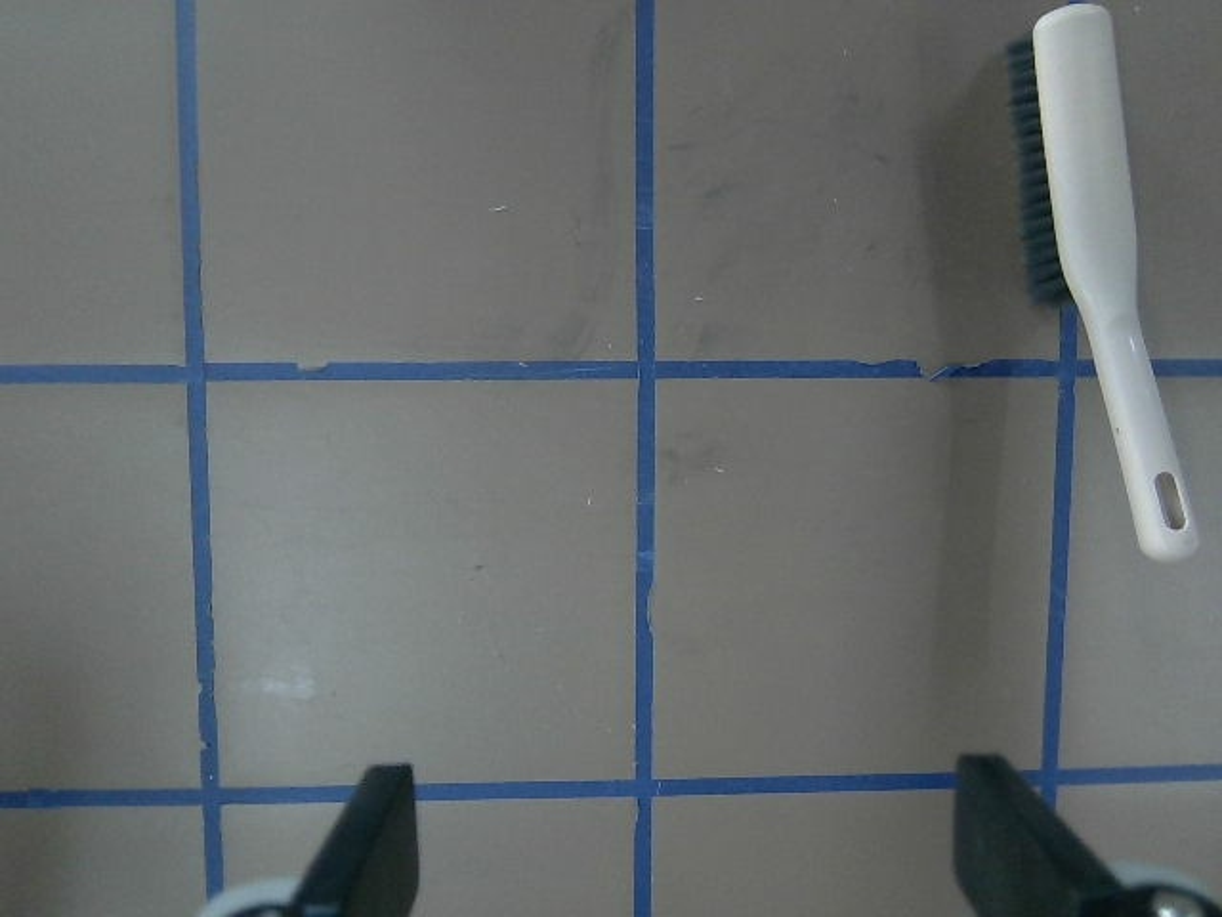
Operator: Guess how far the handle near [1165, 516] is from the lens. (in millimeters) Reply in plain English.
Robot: The handle near [1165, 516] sits 421 millimeters from the camera.
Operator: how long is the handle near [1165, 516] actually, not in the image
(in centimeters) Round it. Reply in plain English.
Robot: The real-world length of the handle near [1165, 516] comes to approximately 12 centimeters.
